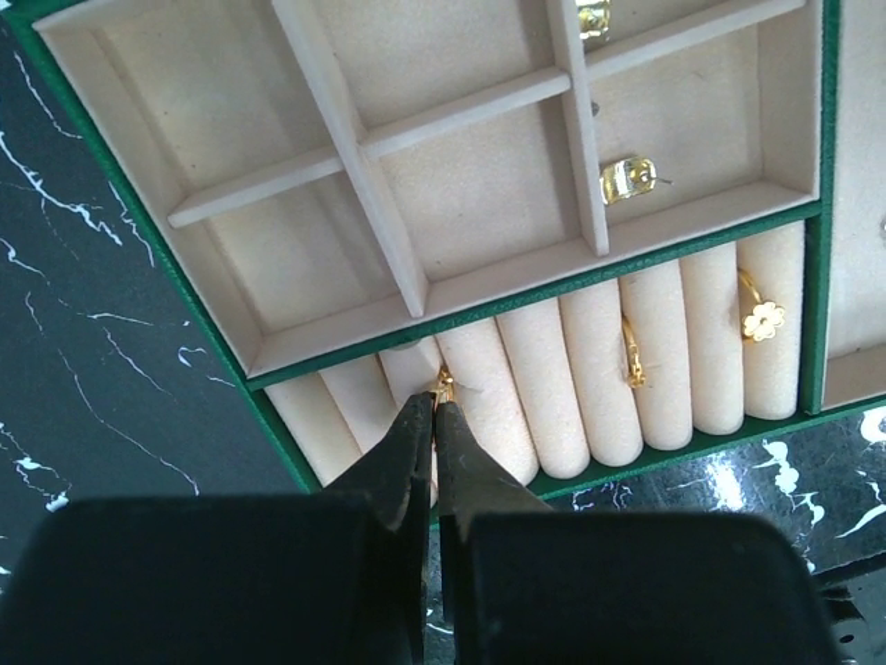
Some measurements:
Q1. How far do I shift left or right to line up with the small gold earring seen at <762, 324> (millimeters)?
A1. 82 millimetres to the right

Q2. Given the gripper's current pointing direction, how far ahead of the fingertips is the small gold earring seen at <762, 324> (millimeters)?
A2. about 9 millimetres

